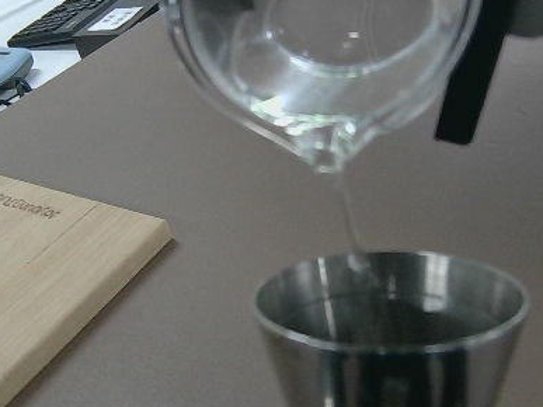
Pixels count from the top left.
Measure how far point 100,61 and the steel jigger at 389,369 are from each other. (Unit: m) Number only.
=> 0.710
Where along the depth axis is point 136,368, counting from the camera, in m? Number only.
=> 0.380
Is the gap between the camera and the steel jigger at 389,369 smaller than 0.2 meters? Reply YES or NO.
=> YES
